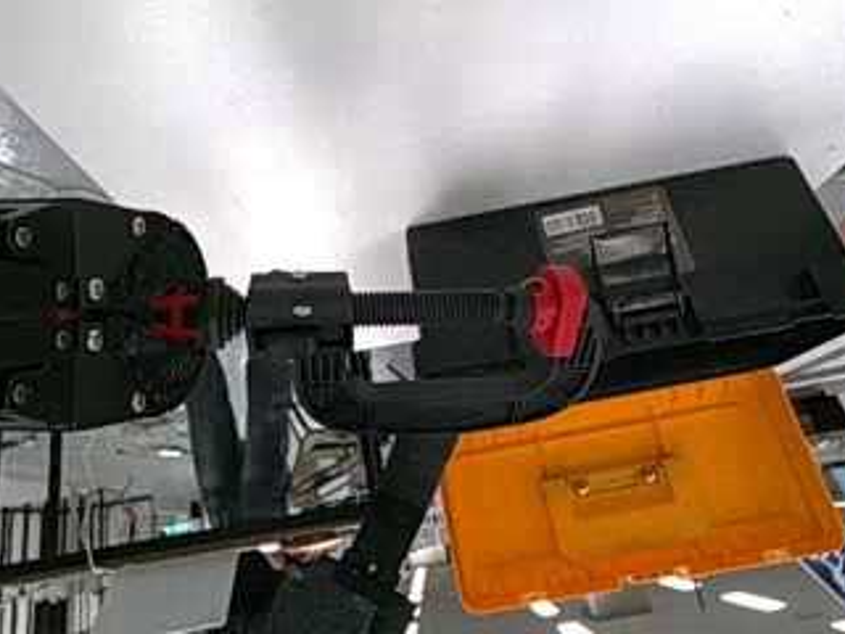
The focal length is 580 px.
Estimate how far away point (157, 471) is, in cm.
507.9
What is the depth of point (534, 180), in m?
0.449
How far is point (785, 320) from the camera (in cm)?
41.3
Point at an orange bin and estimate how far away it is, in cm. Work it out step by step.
Pixel: (661, 482)
Edge pixels: (450, 523), (808, 460)
Apparent size = sqrt((808 - 450)^2 + (523 - 460)^2) = 364 px
Real size: about 35.7 cm
Distance = focal length * real size / apparent size = 580 * 35.7 / 364 = 56.9 cm
